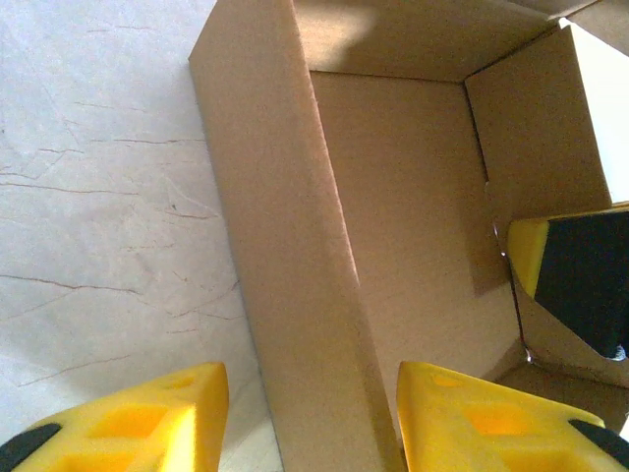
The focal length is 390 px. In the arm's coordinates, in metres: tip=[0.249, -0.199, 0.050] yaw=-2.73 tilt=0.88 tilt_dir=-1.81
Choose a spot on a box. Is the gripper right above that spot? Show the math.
Box: at (359, 206)
Spot straight below the gripper: (312, 383)
Error right in the image ≈ 0.044 m
Error up in the image ≈ 0.058 m
Image right, in the arm's axes = (cos(yaw), sin(yaw)) = (cos(-2.73), sin(-2.73)) = (-0.916, -0.400)
Image up, in the arm's axes = (-sin(yaw), cos(yaw)) = (0.400, -0.916)
Move = error right × image right + error up × image up = 0.044 × (-0.916, -0.400) + 0.058 × (0.400, -0.916) = (-0.017, -0.071) m
Target = tip + move = (0.249, -0.199) + (-0.017, -0.071) = (0.232, -0.270) m
Length of the move = √((-0.017)² + (-0.071)²) = 0.073 m
Lined up (within 0.02 m)? 0.073 ≥ 0.02, so no
